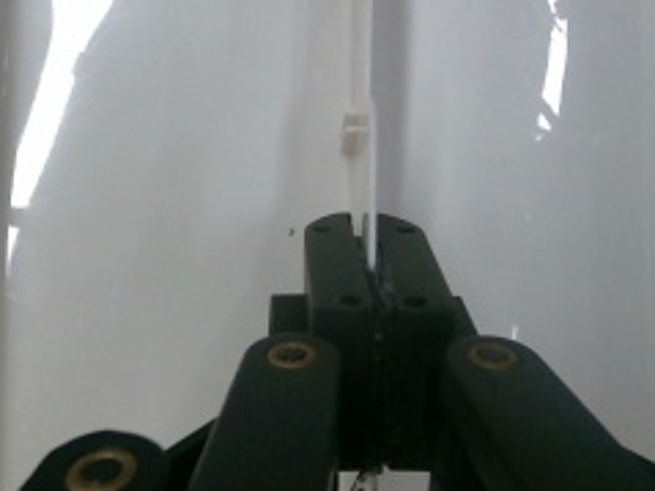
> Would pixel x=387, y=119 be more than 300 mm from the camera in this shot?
no
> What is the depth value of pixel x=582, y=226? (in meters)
0.177
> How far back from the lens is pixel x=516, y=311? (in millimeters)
174
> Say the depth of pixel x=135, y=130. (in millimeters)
175
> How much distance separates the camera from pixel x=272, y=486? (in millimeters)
56
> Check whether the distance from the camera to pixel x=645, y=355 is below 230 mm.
yes
